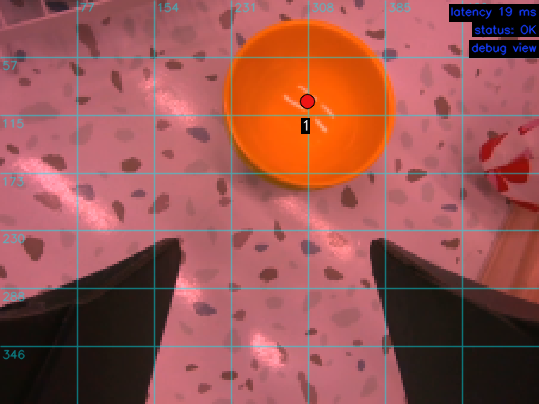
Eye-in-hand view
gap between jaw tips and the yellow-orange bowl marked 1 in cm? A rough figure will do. Approximately 15 cm.
